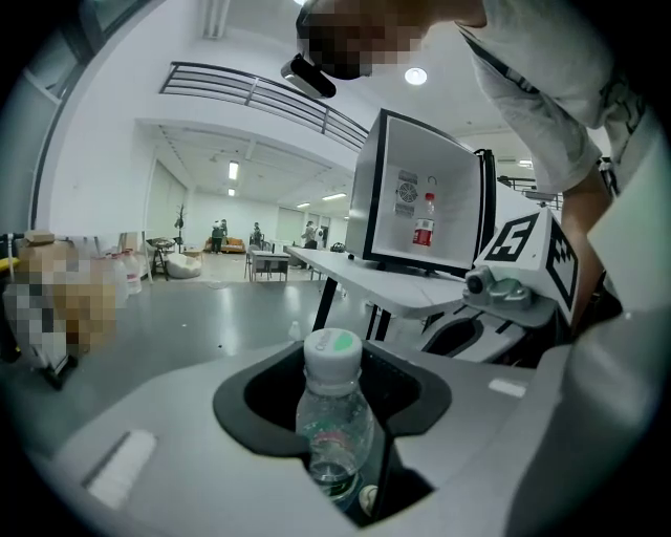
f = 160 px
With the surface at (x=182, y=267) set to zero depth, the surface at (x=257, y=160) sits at 51 cm.
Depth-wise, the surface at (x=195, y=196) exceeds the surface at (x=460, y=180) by 430 cm.
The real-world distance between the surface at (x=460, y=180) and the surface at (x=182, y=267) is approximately 424 cm.
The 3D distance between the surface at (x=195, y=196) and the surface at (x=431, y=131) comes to 747 cm.
